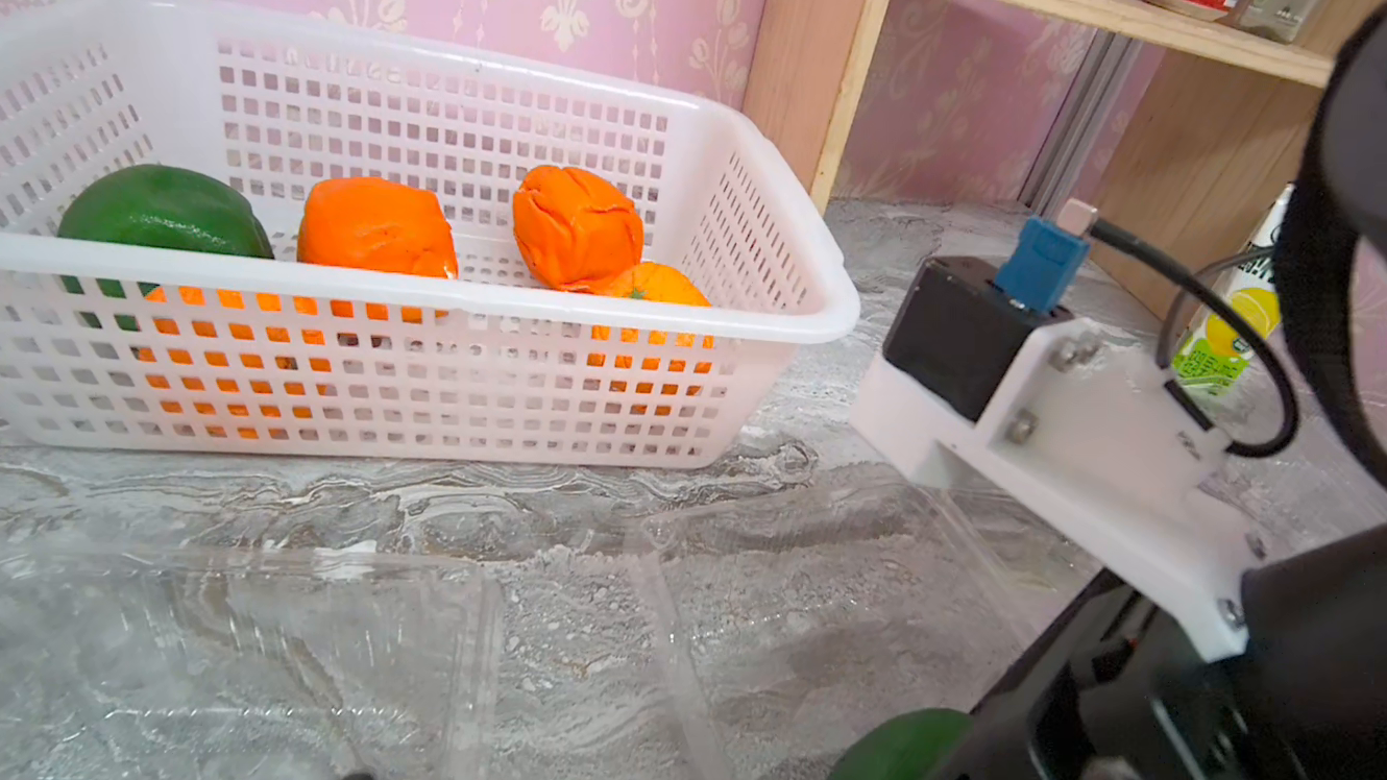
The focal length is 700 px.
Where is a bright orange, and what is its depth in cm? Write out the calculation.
Position in the image: (577, 223)
Edges: (513, 228), (642, 228)
Size in pixels = 642 - 513 = 129 px
True size ≈ 7.3 cm
Distance from the camera = focal length · true size / size in pixels = 700 · 7.3 / 129 = 39.6 cm
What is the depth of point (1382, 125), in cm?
8.1
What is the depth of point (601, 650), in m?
0.261
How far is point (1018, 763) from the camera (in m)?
0.120
